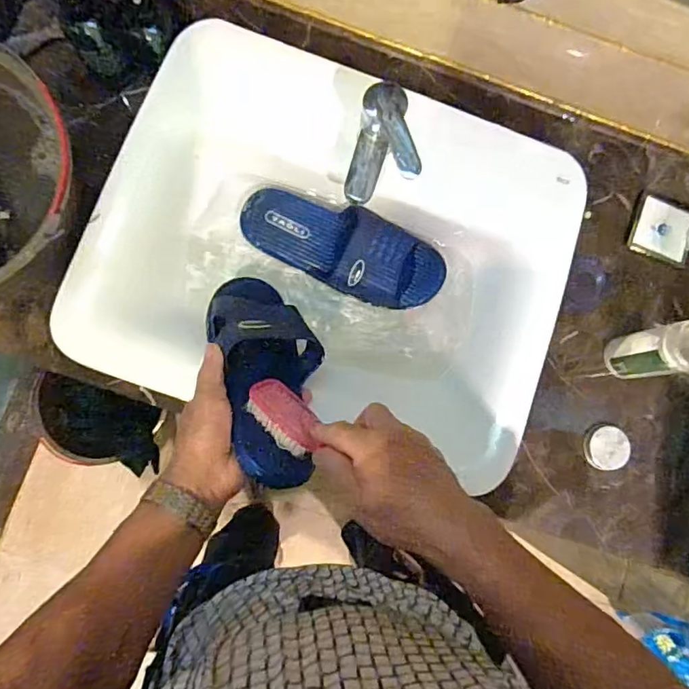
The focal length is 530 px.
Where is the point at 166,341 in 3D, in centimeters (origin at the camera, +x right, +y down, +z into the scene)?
(-22.3, -0.4, 67.1)

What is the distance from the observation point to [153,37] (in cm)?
69.0

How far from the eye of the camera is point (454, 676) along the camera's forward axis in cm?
31.7

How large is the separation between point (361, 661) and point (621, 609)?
65.6 centimetres

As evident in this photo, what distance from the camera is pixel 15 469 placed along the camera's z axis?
1.401 meters

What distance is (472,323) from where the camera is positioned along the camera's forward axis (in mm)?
678

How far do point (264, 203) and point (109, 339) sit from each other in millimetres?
254

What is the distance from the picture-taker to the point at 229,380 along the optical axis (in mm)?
522

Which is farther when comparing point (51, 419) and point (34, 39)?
point (51, 419)

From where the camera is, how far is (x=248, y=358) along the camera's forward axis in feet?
1.768

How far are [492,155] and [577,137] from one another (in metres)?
0.133

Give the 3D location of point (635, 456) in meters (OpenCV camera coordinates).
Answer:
(0.410, 0.157, 0.739)

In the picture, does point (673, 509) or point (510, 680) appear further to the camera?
point (673, 509)

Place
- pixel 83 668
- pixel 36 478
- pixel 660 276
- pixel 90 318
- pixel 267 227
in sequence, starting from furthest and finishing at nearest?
pixel 36 478
pixel 660 276
pixel 267 227
pixel 90 318
pixel 83 668

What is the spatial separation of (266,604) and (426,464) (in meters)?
0.181

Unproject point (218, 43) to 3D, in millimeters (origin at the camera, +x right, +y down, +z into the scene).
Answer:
(-156, -373, 646)

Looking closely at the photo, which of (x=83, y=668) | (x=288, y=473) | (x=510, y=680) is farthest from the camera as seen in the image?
(x=288, y=473)

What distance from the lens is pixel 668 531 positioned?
0.700 meters

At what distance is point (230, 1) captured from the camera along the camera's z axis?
0.705 metres

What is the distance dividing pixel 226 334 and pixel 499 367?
1.092 feet

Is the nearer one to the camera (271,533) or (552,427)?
(552,427)

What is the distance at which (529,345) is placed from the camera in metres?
0.640

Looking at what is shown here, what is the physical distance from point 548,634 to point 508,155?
1.725 feet
